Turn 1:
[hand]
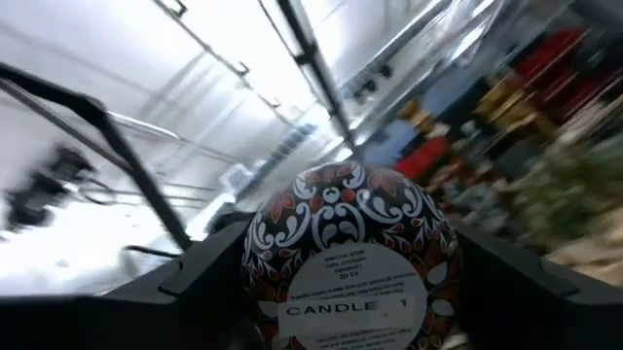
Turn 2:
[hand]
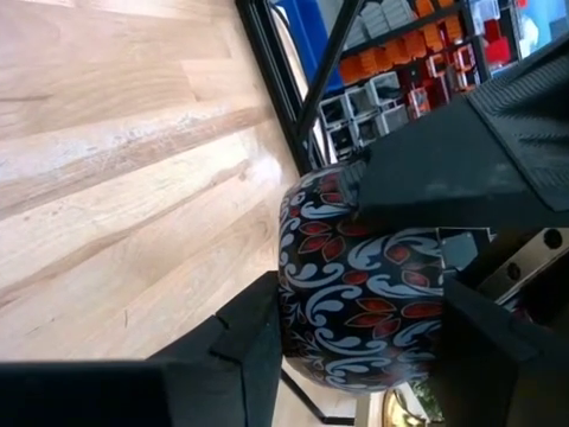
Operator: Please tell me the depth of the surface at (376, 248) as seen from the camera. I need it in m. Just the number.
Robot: 0.08
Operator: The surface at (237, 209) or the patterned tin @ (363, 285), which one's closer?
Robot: patterned tin @ (363, 285)
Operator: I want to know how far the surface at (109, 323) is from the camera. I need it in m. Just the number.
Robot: 0.29
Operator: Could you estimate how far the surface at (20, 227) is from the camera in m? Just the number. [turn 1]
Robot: 2.34
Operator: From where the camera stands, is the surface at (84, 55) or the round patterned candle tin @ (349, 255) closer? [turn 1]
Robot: round patterned candle tin @ (349, 255)
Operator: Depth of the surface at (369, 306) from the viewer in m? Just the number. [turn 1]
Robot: 0.08
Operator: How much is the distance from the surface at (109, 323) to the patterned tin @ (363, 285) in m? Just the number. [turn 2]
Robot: 0.27
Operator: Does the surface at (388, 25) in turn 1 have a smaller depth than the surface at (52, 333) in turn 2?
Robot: Nope.
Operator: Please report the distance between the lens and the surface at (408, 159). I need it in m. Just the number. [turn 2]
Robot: 0.08
